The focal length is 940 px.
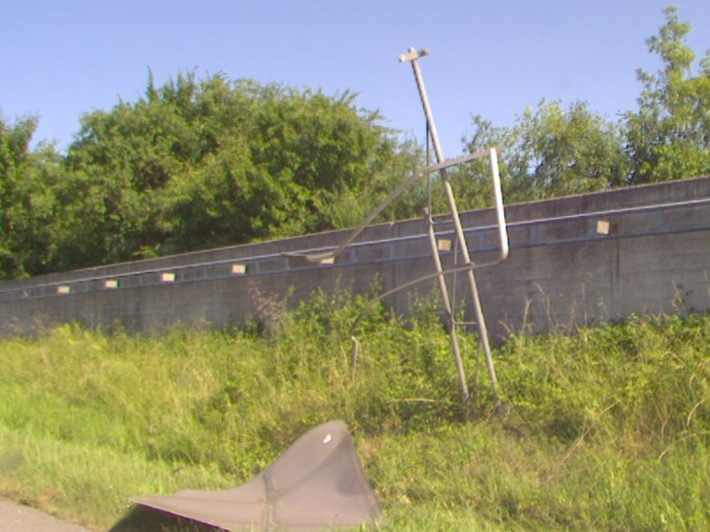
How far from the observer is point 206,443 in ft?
37.8

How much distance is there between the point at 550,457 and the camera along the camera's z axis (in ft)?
26.6

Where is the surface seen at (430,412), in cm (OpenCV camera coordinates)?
(79, 147, 967)

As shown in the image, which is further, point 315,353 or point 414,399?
point 315,353

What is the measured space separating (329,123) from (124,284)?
530 centimetres

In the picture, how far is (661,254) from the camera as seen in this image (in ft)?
30.6

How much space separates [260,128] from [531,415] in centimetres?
1143

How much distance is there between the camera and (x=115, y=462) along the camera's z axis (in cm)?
1056

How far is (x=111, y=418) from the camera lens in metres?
14.2

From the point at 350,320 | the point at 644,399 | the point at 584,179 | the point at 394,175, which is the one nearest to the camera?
the point at 644,399

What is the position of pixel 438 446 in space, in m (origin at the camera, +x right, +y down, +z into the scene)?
(0.83, 1.70, 9.04)

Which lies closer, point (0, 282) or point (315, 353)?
point (315, 353)

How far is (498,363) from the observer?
9.91 m

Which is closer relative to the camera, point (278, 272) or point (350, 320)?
point (350, 320)

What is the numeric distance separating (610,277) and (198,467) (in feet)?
16.5

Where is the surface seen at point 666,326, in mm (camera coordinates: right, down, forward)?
(3058, 566, 8876)

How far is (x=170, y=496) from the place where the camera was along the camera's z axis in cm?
955

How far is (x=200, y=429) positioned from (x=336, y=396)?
1794 millimetres

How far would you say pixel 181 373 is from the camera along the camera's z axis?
1490 cm

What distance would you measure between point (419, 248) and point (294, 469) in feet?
13.1

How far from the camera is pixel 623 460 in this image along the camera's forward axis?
24.4 ft

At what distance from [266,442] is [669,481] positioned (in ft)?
18.1

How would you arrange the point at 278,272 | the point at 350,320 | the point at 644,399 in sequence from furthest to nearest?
the point at 278,272 > the point at 350,320 > the point at 644,399
